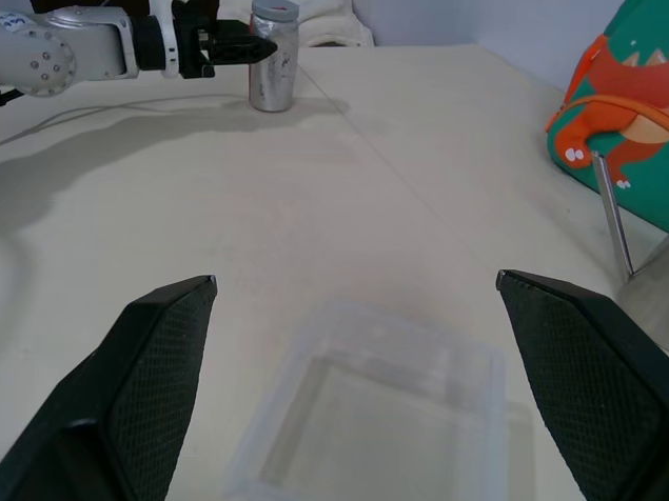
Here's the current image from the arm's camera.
1. depth check: pixel <141, 324> vs pixel <133, 117>, which is farther
Pixel <133, 117> is the more distant one.
2. How far is pixel <34, 142> away from pixel <59, 299>? Measure in millimeters.
Around 233 mm, point to point.
3. How far away does pixel <59, 299> sit from the point where this was shot? Measure in millimeters.
I'd say 286 mm.
4. 400 mm — is pixel <302, 395> closer than that to the camera? (yes/no)
Yes
5. What is the direct line distance between pixel <302, 395> and pixel <141, 324>? Measure in millimeters.
Just about 198 mm.
